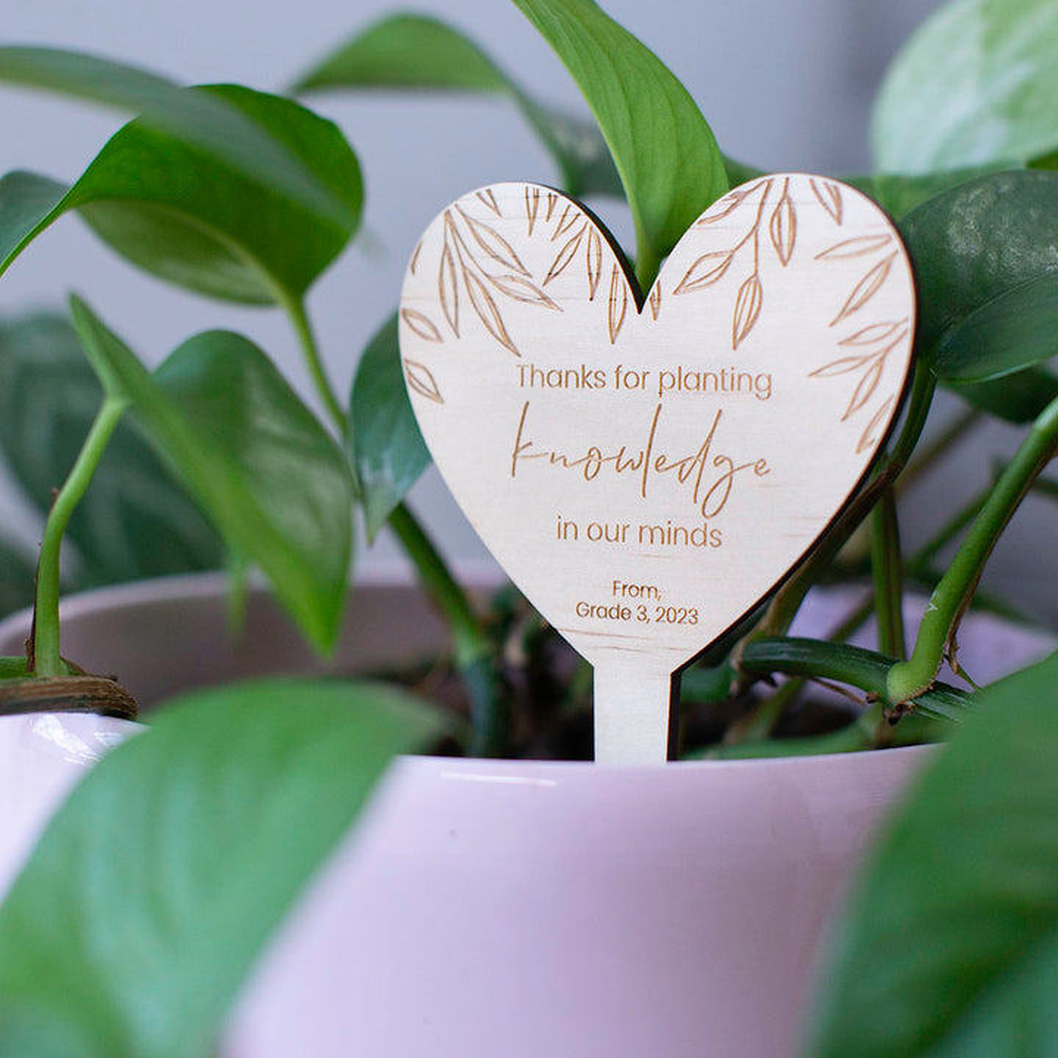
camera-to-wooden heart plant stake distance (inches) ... 10.8
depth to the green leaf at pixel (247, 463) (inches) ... 10.2
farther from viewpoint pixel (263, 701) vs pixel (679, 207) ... pixel (679, 207)
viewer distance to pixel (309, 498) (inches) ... 10.3
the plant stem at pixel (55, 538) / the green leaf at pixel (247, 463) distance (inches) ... 1.6
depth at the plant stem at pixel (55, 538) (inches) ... 11.0
